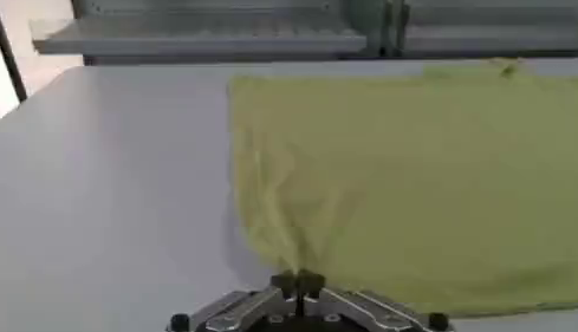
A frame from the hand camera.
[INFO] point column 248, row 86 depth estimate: 20.5 inches
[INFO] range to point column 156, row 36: 42.0 inches
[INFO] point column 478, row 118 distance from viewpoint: 17.8 inches
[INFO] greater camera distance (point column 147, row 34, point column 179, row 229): point column 147, row 34
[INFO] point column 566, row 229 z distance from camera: 11.3 inches
